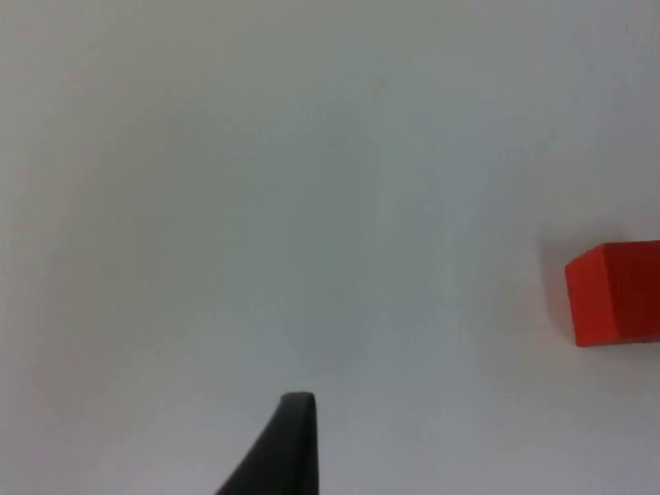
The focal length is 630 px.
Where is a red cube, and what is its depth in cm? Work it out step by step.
Pixel: (614, 294)
Edges: (611, 242), (616, 343)
Span in the image = sqrt((616 - 611)**2 + (343 - 242)**2) = 101 px
Actual span ~ 5.1 cm
Depth = focal length * actual span / span in the image = 630 * 5.1 / 101 = 31.8 cm
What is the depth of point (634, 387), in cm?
35.7
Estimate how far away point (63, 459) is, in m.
0.335
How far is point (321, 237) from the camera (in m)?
0.373
